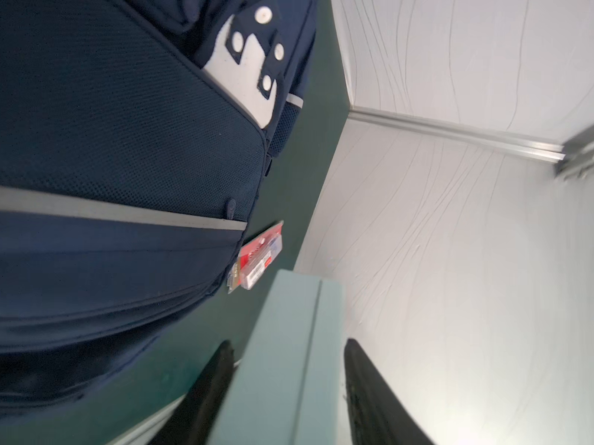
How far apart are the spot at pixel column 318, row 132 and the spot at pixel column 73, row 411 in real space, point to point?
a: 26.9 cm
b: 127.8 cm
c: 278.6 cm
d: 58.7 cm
d: 58.7 cm
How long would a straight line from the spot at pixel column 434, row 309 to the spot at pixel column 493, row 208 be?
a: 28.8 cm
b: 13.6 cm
a: 28.8 cm
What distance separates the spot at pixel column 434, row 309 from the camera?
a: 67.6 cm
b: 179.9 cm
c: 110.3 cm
a: 67.6 cm
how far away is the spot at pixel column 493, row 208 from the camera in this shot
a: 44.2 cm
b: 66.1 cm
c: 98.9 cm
b: 66.1 cm
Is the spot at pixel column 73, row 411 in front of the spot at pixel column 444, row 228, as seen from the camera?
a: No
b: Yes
b: Yes
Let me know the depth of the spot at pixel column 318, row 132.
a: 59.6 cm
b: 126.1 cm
a: 59.6 cm
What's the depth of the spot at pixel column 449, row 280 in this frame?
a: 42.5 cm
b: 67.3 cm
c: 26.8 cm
b: 67.3 cm
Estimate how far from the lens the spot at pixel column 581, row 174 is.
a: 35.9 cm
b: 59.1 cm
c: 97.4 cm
b: 59.1 cm
